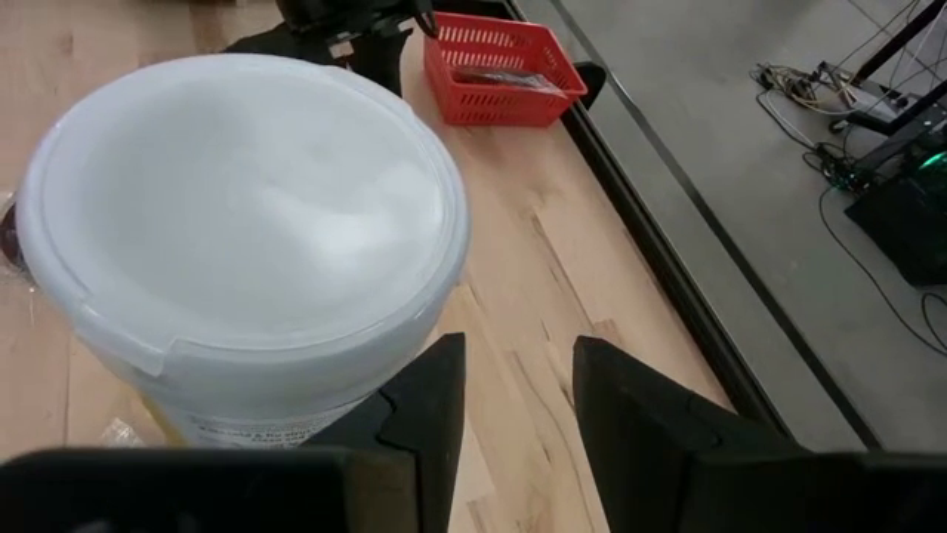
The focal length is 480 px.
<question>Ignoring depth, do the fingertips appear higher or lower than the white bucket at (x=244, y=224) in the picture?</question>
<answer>lower</answer>
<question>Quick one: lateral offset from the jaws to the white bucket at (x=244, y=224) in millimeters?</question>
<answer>left 68</answer>
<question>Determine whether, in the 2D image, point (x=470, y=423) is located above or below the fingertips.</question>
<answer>below</answer>
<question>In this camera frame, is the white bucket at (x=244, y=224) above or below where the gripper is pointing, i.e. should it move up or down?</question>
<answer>up</answer>
